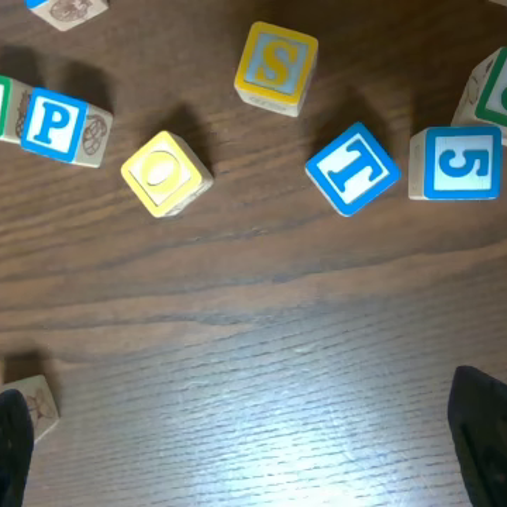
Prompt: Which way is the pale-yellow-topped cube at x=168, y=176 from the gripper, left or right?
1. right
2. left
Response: 2

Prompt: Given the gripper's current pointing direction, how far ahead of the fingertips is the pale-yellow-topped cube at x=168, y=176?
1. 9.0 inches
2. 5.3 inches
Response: 2

